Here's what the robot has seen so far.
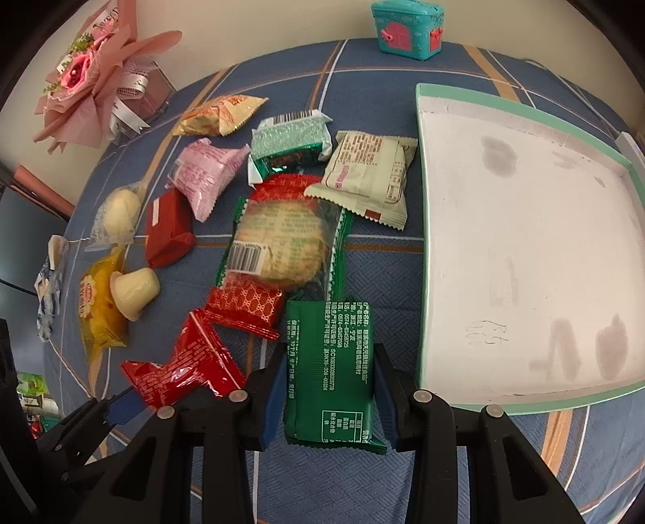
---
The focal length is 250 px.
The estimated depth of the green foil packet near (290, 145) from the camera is 157 mm.
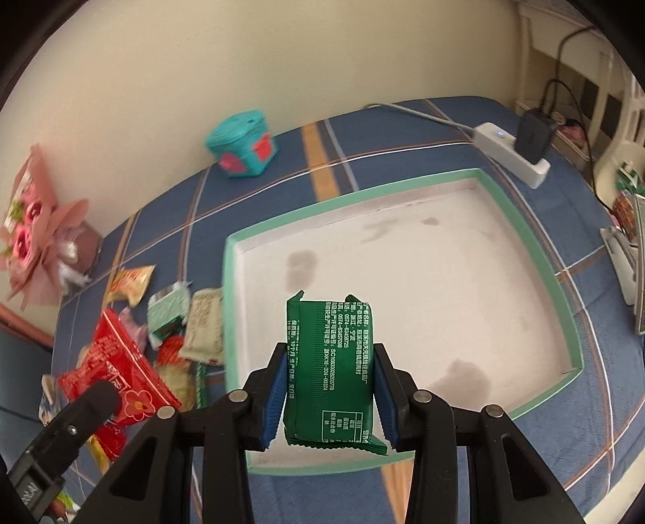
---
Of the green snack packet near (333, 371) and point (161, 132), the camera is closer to the green snack packet near (333, 371).
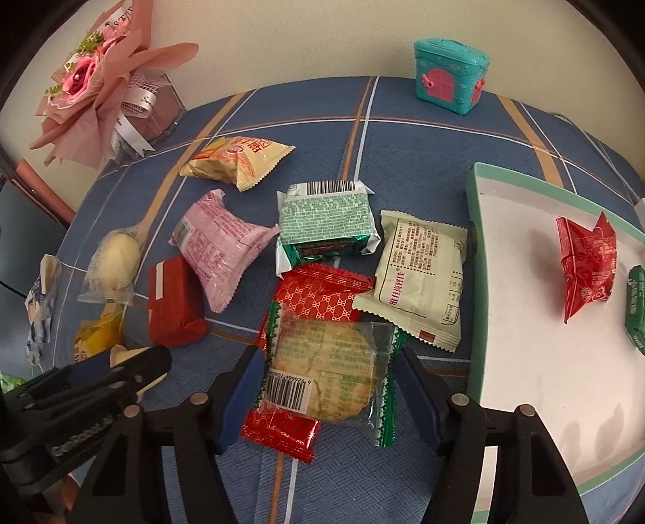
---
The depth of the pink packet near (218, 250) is 139 mm.
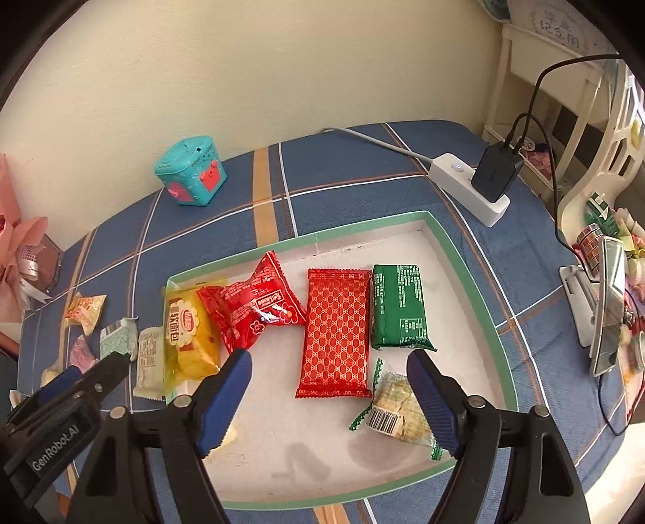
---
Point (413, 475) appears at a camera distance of 138 mm.
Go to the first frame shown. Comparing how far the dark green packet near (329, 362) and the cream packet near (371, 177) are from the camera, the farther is the cream packet.
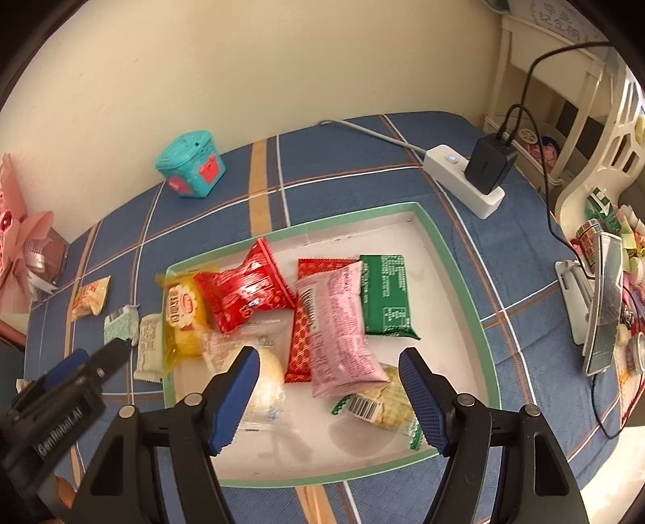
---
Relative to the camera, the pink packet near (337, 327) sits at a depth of 168 mm.
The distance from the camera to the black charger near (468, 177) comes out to 245 mm.
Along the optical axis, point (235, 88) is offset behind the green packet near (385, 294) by 77 mm.
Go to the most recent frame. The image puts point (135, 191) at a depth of 366 mm.
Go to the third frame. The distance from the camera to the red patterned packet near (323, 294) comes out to 149 mm.
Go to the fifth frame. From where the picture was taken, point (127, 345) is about 226 mm away.
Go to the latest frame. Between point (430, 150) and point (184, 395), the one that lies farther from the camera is point (430, 150).
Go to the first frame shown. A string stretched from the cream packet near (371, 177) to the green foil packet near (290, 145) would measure 65 mm.
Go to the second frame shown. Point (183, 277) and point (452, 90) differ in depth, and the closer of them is point (183, 277).
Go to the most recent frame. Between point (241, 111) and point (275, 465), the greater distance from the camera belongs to point (241, 111).
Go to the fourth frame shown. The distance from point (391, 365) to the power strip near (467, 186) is 234 mm.
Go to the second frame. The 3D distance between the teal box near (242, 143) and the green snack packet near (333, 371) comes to 310 mm.
